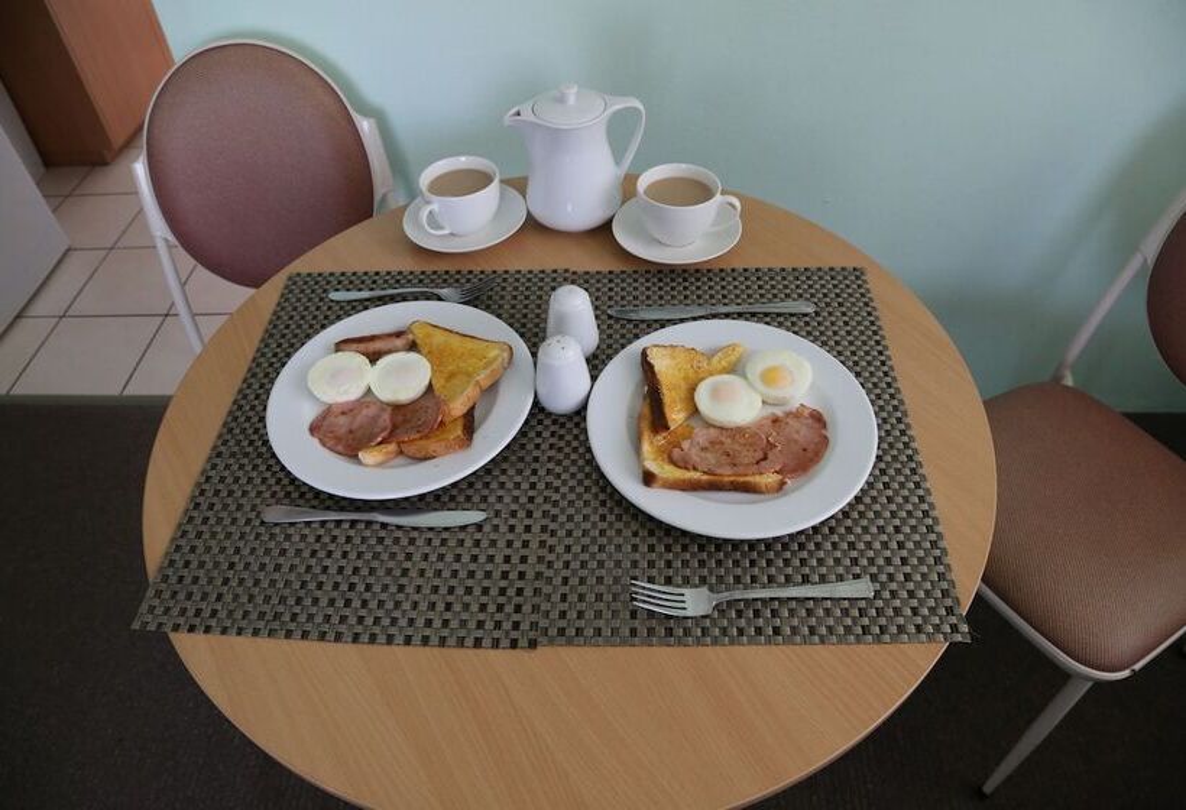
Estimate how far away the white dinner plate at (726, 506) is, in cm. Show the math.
Edge pixels: (587, 428), (877, 428)
Actual span across the line of sight ≈ 30.3 cm
Span in the image = 877 − 587 = 290 px
Focal length ≈ 780 px
Depth = focal length × actual span / span in the image = 780 × 30.3 / 290 = 81.5 cm
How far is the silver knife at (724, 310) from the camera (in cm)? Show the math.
Edge pixels: (608, 315), (815, 307)
Actual span across the line of sight ≈ 26.2 cm
Span in the image = √((815 − 608)² + (315 − 307)²) = 207 px
Depth = focal length × actual span / span in the image = 780 × 26.2 / 207 = 98.7 cm
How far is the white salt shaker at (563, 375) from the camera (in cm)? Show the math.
Edge pixels: (562, 334), (562, 415)
Actual span across the line of sight ≈ 8.8 cm
Span in the image = 415 − 334 = 81 px
Depth = focal length × actual span / span in the image = 780 × 8.8 / 81 = 84.7 cm
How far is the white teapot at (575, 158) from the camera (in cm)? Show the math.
Edge pixels: (574, 84), (574, 232)
Actual span across the line of sight ≈ 19.6 cm
Span in the image = 232 − 84 = 148 px
Depth = focal length × actual span / span in the image = 780 × 19.6 / 148 = 103.3 cm
